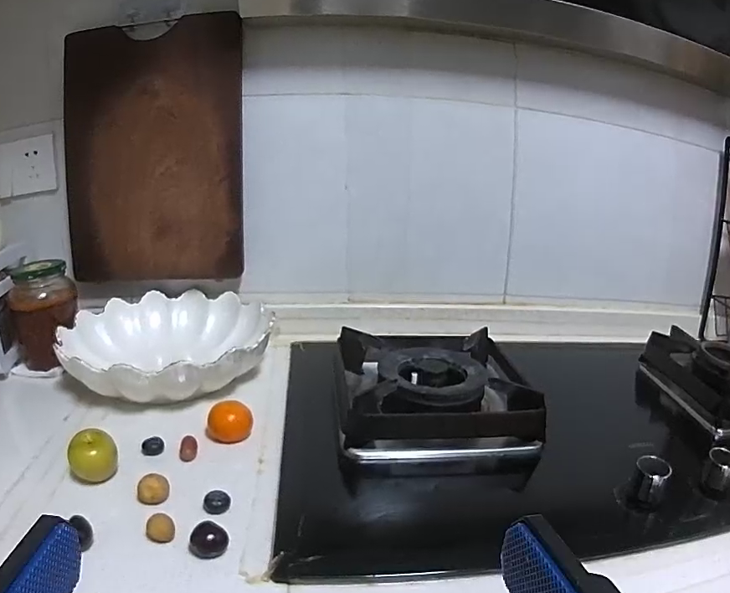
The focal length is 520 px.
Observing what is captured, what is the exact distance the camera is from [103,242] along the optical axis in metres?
0.70

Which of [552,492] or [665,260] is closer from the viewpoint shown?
[552,492]

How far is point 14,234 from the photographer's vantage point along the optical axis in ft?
2.31

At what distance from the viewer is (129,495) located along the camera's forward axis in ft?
1.29

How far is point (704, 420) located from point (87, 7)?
1020mm

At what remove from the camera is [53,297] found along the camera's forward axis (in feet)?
1.97

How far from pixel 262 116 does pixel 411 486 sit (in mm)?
537

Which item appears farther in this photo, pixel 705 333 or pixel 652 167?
pixel 705 333

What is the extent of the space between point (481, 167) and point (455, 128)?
0.07 m

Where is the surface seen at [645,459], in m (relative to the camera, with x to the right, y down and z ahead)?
(0.267, 0.139, 0.413)

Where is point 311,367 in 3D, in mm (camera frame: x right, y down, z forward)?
(-70, 92, 664)

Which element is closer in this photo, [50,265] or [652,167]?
[50,265]

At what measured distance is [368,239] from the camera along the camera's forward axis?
773 mm

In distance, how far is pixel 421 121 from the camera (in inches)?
28.65

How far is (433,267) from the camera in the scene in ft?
2.61

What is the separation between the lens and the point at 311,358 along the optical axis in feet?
2.27

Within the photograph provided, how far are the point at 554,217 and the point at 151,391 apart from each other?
0.64m

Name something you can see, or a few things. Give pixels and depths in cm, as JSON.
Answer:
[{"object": "green apple", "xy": [93, 456], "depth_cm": 39.0}, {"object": "empty white scalloped bowl", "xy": [163, 347], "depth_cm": 68.7}, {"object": "black gas hob", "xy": [535, 449], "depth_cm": 47.9}]
